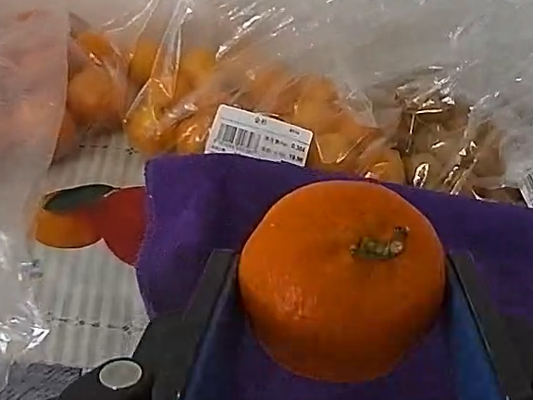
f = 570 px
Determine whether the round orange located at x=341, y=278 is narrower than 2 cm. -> no
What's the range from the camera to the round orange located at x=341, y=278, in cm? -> 9.9
